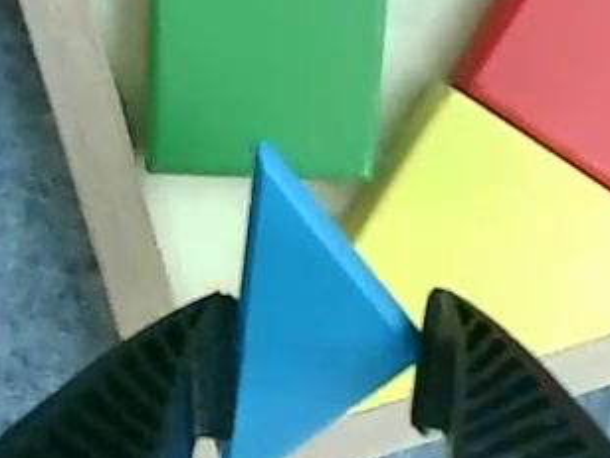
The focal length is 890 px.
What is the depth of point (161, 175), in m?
0.14
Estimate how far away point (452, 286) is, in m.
0.15
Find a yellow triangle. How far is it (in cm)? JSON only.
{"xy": [478, 213], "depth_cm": 14.5}
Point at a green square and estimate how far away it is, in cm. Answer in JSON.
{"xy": [268, 32], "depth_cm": 13.2}
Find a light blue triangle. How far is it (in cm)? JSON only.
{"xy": [325, 332], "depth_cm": 11.0}
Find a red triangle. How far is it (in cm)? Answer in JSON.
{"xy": [607, 48], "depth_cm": 14.5}
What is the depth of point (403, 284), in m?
0.14
